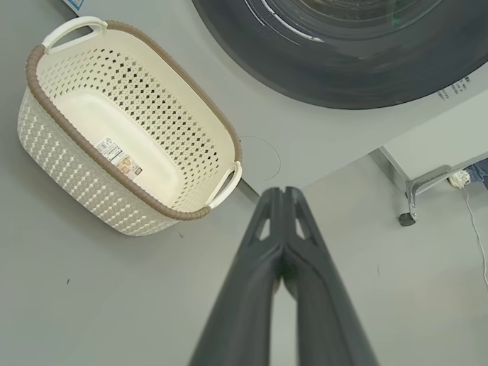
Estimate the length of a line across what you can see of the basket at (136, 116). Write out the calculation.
Actual span ≈ 25.1 cm
Opposite edges: (64, 189), (182, 71)
Apparent span = √((182 − 64)² + (189 − 71)²) = 167 px
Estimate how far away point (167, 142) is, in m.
0.632
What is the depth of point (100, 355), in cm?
42.5
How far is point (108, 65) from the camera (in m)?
0.563
